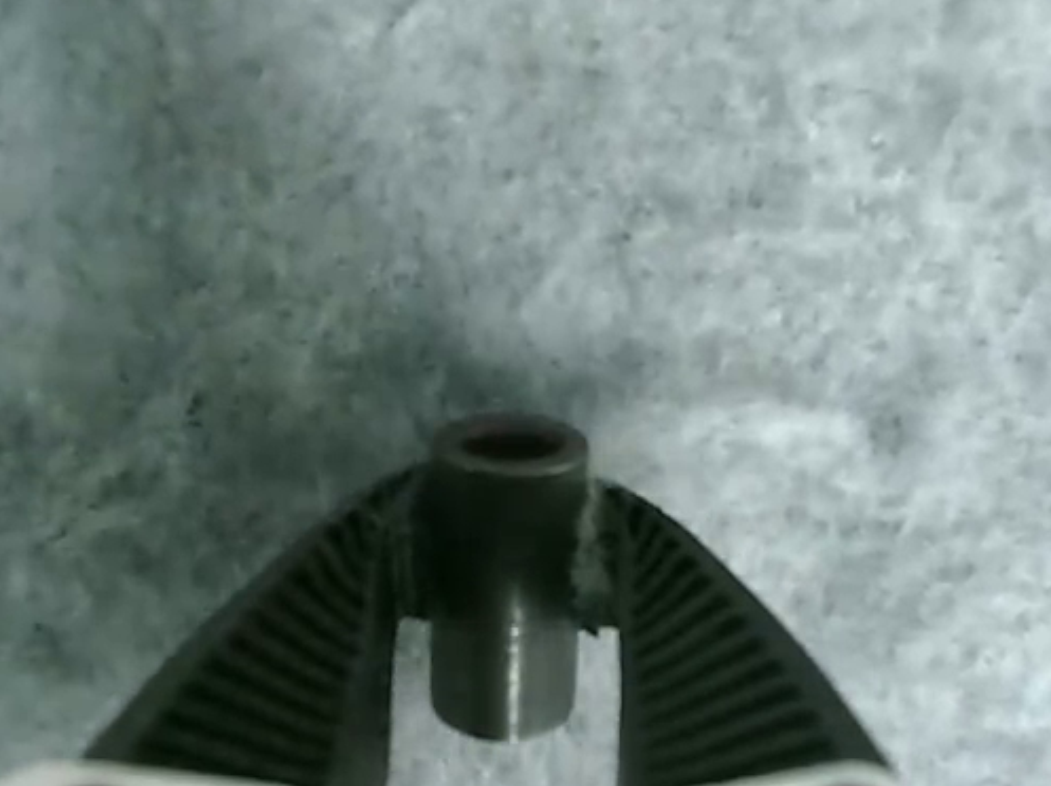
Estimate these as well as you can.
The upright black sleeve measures 1 inch across.
